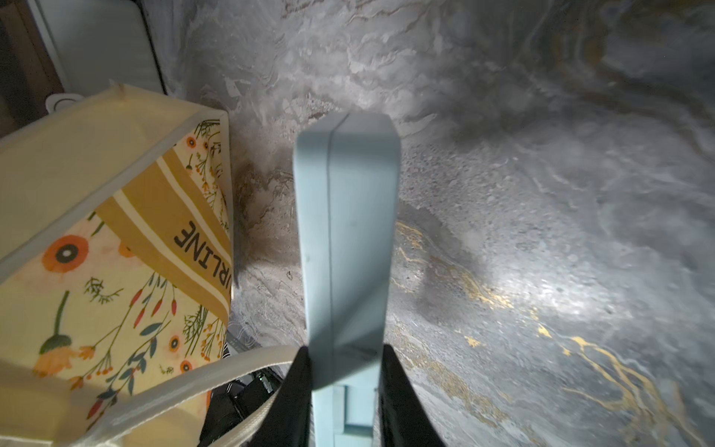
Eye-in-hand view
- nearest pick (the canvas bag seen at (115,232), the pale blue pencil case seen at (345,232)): The pale blue pencil case
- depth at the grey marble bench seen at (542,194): 4.9 inches
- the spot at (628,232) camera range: 4.2 inches
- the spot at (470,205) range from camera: 5.9 inches
